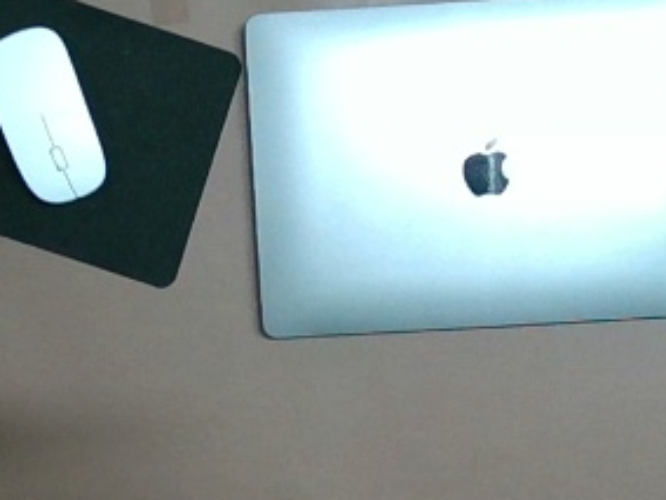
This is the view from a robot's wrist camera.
**Question:** Where along the depth axis is the surface at (153, 426), counting from the camera? Answer in a sentence.
**Answer:** It's roughly 24.4 in from the lens.

**Question:** Estimate the distance from the camera to the surface at (498, 83). Tell me briefly.
**Answer:** Close to 24.4 in.

**Question:** Estimate the distance from the camera to the surface at (1, 271). Tell me briefly.
**Answer:** Estimated at 24.0 in.

